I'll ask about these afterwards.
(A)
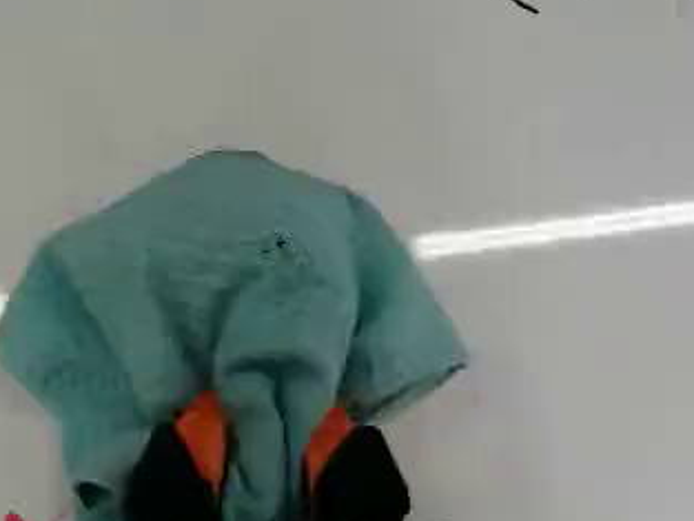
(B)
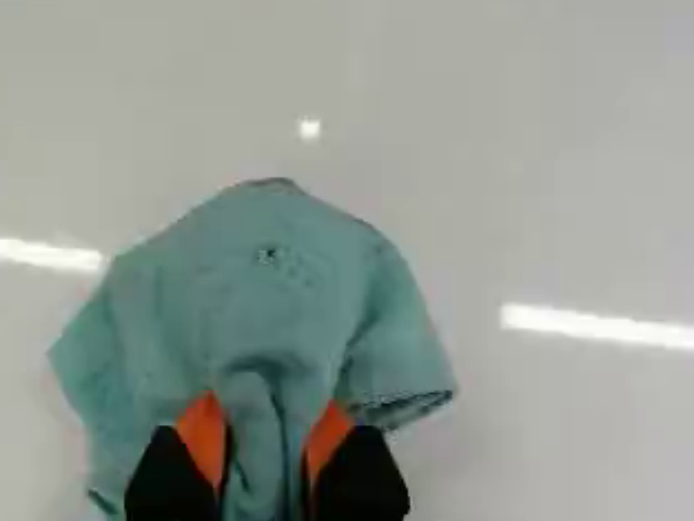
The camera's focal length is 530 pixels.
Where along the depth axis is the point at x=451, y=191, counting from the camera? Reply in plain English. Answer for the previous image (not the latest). 25.9 cm from the camera.
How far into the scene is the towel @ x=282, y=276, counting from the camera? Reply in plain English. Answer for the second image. The towel @ x=282, y=276 sits about 14.6 cm away.
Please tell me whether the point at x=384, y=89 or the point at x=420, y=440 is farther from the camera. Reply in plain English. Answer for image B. The point at x=384, y=89 sits farther back.
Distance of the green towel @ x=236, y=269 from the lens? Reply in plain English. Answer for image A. Maybe 15.3 cm.
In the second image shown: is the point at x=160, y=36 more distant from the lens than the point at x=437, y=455 yes
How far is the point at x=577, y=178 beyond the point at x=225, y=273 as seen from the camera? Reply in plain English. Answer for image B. Just about 16.3 cm.
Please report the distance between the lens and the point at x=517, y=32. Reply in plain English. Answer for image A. It's 30.4 cm away.
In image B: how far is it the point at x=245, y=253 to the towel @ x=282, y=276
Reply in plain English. Somewhere around 1.4 cm.
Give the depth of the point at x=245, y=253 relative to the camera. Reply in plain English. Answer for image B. I'd estimate 15.0 cm.
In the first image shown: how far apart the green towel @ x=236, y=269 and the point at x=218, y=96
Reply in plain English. My estimate is 14.0 cm.
